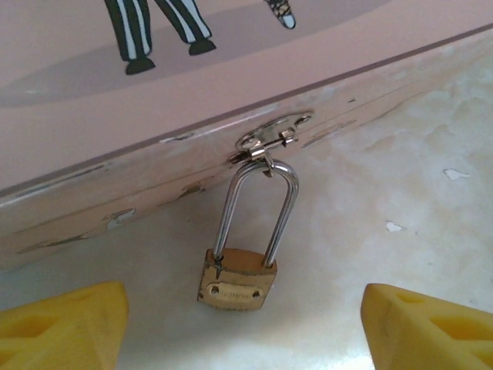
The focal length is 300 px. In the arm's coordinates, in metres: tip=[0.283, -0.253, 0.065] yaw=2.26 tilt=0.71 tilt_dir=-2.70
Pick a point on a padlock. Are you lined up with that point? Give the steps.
Padlock: pixel (239, 277)
Spot straight below the gripper: (228, 288)
Gap right in the picture ≈ 0.004 m
Gap up in the picture ≈ 0.005 m
Picture right, in the arm's axes = (cos(yaw), sin(yaw)) = (cos(2.26), sin(2.26)) = (-0.636, 0.772)
Picture up, in the arm's axes = (-sin(yaw), cos(yaw)) = (-0.772, -0.636)
Move = gap right × picture right + gap up × picture up = 0.004 × (-0.636, 0.772) + 0.005 × (-0.772, -0.636) = (-0.006, 0.000) m
Goal = tip + move = (0.283, -0.253) + (-0.006, 0.000) = (0.277, -0.253) m
Length of the move = √((-0.006)² + 0.000²) = 0.006 m
Lined up (within 0.02 m)? 0.006 < 0.02, so yes
